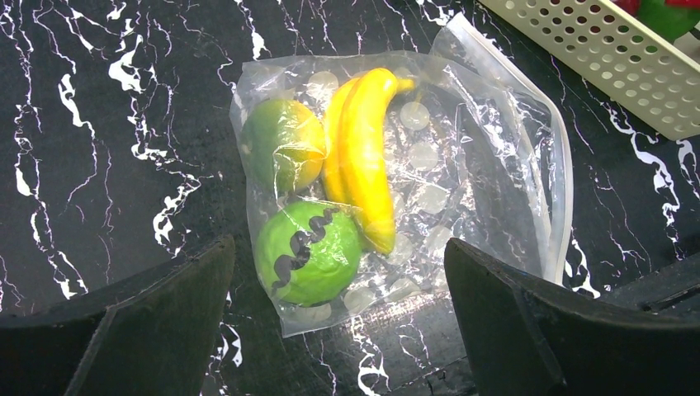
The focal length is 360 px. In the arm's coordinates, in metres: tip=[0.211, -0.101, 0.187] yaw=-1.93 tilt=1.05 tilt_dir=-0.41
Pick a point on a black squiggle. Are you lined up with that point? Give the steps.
Black squiggle: at (287, 263)
Going straight down, the gripper lands at: (325, 251)
Error right in the image ≈ -0.026 m
Error up in the image ≈ -0.009 m
Image right, in the arm's axes = (cos(yaw), sin(yaw)) = (cos(-1.93), sin(-1.93)) = (-0.352, -0.936)
Image up, in the arm's axes = (-sin(yaw), cos(yaw)) = (0.936, -0.352)
Move = error right * image right + error up * image up = -0.026 * (-0.352, -0.936) + (-0.009) * (0.936, -0.352) = (0.001, 0.028) m
Target = tip + move = (0.211, -0.101) + (0.001, 0.028) = (0.212, -0.073) m
Distance to move = sqrt(0.001^2 + 0.028^2) = 0.028 m
Lined up (within 0.02 m)? 0.028 >= 0.02, so no
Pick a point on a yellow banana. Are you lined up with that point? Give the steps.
Yellow banana: at (377, 86)
Going straight down, the gripper lands at: (325, 251)
Error right in the image ≈ 0.040 m
Error up in the image ≈ 0.132 m
Image right, in the arm's axes = (cos(yaw), sin(yaw)) = (cos(-1.93), sin(-1.93)) = (-0.352, -0.936)
Image up, in the arm's axes = (-sin(yaw), cos(yaw)) = (0.936, -0.352)
Move = error right * image right + error up * image up = 0.040 * (-0.352, -0.936) + 0.132 * (0.936, -0.352) = (0.109, -0.084) m
Target = tip + move = (0.211, -0.101) + (0.109, -0.084) = (0.320, -0.185) m
Distance to move = sqrt(0.109^2 + (-0.084)^2) = 0.138 m
Lined up (within 0.02 m)? 0.138 >= 0.02, so no
